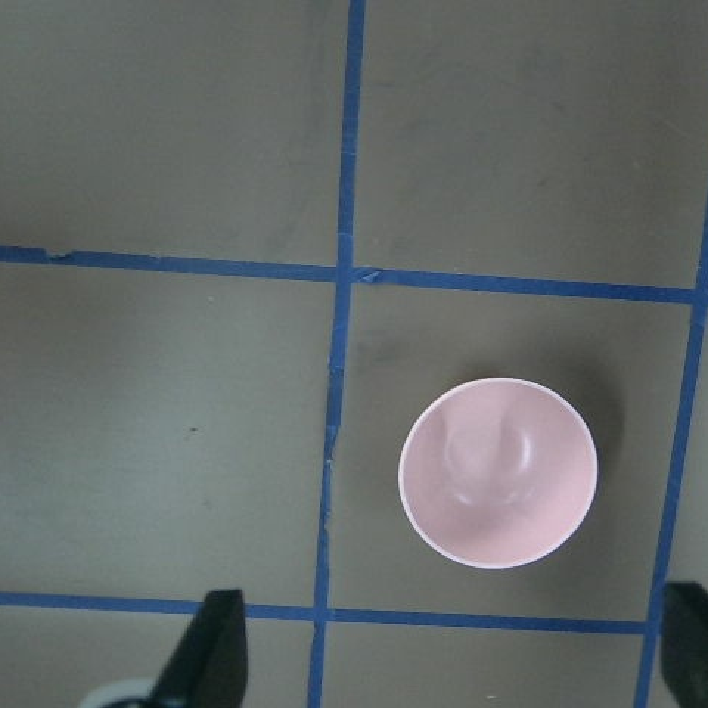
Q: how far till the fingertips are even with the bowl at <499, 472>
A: 300 millimeters
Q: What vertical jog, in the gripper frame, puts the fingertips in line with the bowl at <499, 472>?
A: down 52 millimeters
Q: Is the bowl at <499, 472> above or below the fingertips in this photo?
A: above
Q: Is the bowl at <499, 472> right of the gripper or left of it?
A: right
